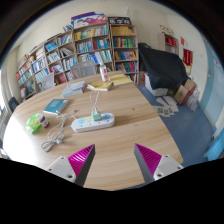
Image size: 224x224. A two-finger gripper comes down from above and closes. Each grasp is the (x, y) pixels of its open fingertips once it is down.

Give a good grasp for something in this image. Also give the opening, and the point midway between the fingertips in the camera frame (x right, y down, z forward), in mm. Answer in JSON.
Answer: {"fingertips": [[88, 114], [97, 108]], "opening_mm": 57, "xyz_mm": [-91, -2, 413]}

